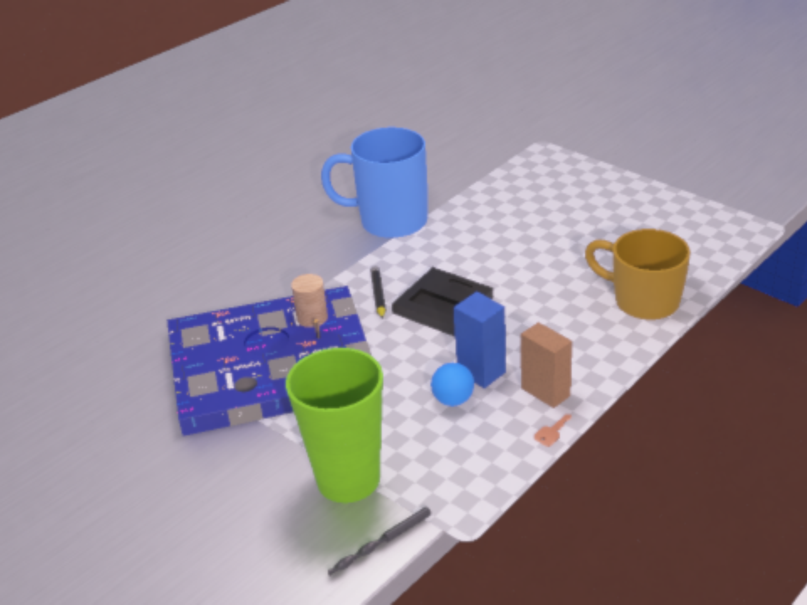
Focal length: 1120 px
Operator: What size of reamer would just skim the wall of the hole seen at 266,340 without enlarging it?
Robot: 43 mm
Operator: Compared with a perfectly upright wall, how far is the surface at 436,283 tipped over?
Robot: 89 degrees
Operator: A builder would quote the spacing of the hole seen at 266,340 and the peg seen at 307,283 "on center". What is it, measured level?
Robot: 53 mm
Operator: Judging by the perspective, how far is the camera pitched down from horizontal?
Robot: 37 degrees
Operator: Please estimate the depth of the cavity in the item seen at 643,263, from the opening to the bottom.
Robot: 61 mm
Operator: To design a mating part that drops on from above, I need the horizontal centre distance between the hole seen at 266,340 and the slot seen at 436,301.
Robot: 173 mm
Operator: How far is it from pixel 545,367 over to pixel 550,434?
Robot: 60 mm
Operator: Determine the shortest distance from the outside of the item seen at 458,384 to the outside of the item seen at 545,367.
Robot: 44 mm
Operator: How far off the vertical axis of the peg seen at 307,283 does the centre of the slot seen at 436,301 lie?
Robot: 125 mm
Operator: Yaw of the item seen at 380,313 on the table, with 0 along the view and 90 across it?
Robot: 3 degrees
